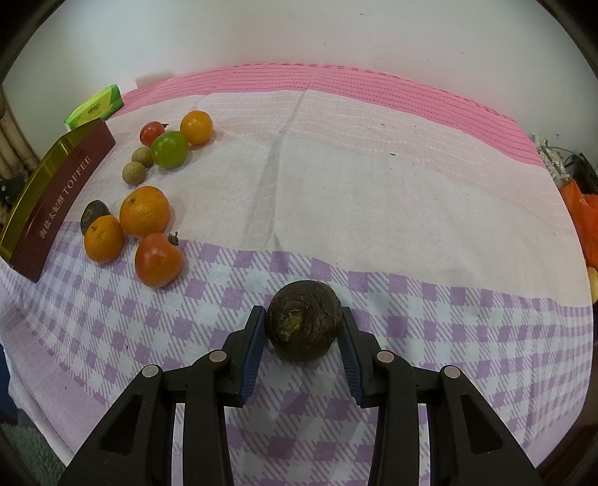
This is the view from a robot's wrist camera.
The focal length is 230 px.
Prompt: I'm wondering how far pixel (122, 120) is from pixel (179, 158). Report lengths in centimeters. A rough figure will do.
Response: Somewhere around 27 cm.

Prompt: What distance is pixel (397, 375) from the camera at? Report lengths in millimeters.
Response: About 66 mm.

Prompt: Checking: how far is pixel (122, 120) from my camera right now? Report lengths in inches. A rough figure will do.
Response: It's roughly 11 in from the lens.

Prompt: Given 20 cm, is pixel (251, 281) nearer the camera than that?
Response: Yep.

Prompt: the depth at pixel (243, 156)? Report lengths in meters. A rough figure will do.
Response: Roughly 0.19 m.

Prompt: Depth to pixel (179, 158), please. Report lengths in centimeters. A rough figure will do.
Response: That's 18 cm.

